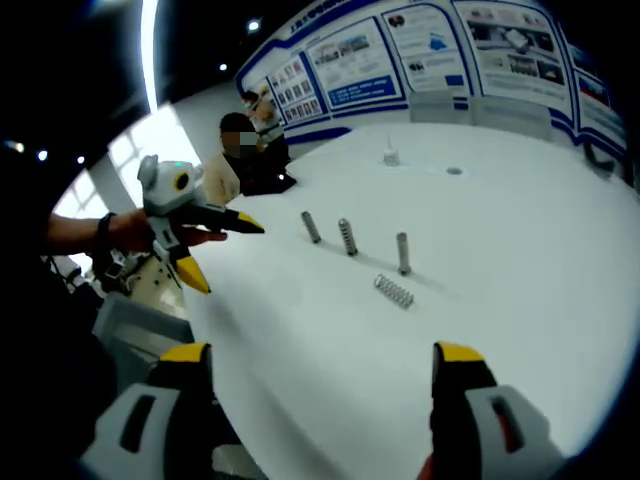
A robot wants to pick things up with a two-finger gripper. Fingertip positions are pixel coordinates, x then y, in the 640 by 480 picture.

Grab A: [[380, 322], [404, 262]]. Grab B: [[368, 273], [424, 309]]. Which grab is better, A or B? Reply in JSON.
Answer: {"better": "B", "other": "slips"}

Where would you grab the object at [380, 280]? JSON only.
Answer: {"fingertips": [[373, 277], [417, 304]]}

